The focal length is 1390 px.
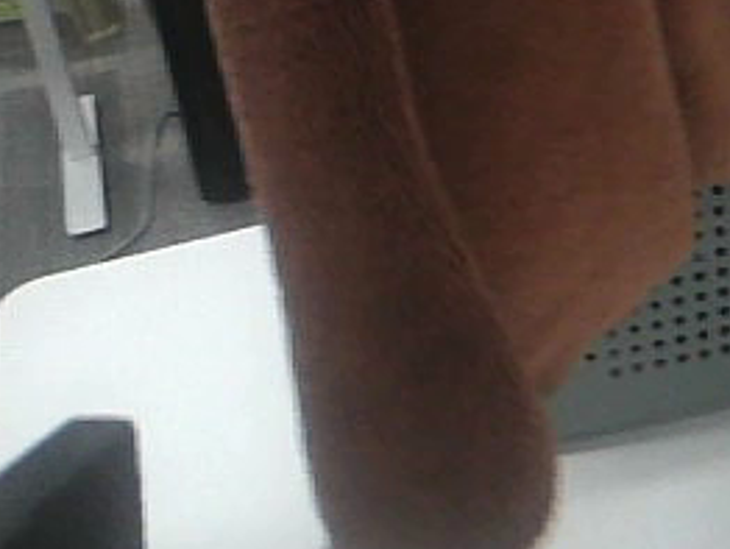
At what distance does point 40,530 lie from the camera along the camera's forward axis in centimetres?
10.2

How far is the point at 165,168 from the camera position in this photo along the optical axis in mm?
2645

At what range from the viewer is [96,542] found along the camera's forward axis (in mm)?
112

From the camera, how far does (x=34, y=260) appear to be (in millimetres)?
2568

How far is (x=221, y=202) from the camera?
2.420 metres

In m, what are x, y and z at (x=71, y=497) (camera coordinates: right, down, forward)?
(-0.021, 0.016, 0.107)

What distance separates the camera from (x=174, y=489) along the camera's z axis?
22.13 inches

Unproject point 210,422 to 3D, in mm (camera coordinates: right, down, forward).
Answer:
(-62, 60, 592)

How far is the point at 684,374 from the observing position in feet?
1.731

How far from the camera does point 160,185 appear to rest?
8.525 ft

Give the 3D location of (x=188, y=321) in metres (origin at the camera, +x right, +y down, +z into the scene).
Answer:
(-0.080, 0.021, 0.655)

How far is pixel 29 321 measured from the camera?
67.9 cm
